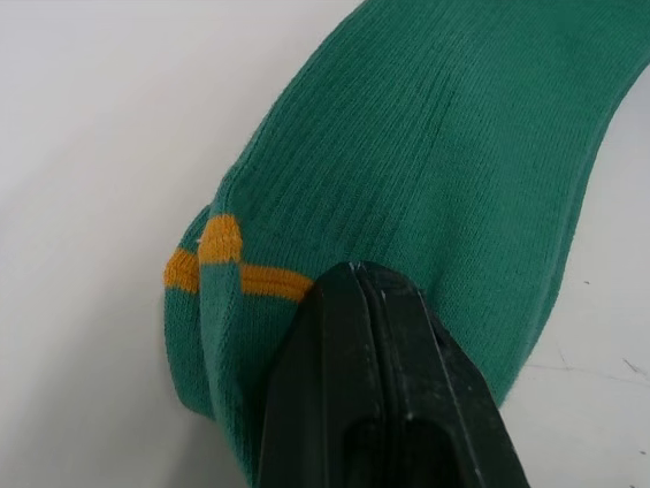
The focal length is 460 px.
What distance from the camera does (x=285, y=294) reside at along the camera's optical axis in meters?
0.087

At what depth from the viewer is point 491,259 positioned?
0.101 meters

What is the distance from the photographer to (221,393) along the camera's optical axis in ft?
0.236

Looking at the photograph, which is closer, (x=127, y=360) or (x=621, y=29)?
(x=127, y=360)

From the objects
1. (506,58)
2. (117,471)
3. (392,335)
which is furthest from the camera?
(506,58)

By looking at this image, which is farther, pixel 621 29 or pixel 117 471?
pixel 621 29

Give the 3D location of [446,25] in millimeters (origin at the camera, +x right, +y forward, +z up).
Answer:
(35, 129, 63)

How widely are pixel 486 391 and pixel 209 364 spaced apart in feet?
0.143

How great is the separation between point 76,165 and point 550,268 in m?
0.127

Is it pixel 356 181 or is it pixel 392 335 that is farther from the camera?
pixel 356 181

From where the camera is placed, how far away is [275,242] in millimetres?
90

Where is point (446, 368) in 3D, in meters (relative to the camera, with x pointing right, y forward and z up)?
(0.017, 0.065, -0.018)

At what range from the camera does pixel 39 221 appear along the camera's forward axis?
4.63 inches

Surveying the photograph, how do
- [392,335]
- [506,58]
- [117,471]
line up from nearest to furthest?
1. [392,335]
2. [117,471]
3. [506,58]

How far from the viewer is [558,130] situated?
0.121 m

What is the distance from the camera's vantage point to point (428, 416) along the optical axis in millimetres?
57

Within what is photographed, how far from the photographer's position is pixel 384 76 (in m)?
0.116

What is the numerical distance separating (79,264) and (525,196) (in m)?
0.111

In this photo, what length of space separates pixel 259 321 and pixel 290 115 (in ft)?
0.158

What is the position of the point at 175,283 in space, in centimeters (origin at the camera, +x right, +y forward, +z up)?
(-3.0, 9.1, -0.8)

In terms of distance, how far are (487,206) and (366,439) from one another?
68mm

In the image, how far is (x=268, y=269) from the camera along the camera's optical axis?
0.087 metres

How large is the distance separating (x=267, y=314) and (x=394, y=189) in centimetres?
4.2
